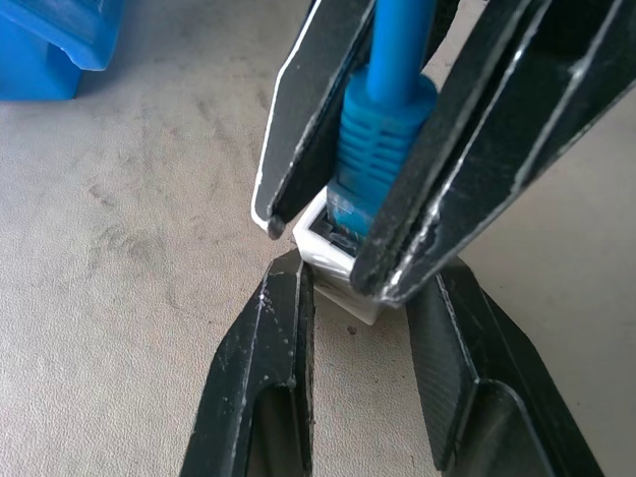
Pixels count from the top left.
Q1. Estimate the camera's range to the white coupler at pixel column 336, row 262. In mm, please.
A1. The depth of the white coupler at pixel column 336, row 262 is 88 mm.

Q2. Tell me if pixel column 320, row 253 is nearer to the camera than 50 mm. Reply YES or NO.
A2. NO

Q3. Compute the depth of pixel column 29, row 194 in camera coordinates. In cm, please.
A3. From the lens, pixel column 29, row 194 is about 11.3 cm away.

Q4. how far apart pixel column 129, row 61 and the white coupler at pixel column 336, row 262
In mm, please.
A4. Pixel column 129, row 61 and the white coupler at pixel column 336, row 262 are 102 mm apart.

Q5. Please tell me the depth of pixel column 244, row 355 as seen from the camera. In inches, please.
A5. The z-distance from the camera to pixel column 244, row 355 is 2.6 in.

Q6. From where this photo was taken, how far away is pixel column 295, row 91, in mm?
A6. Along the camera's viewing axis, pixel column 295, row 91 is 54 mm out.

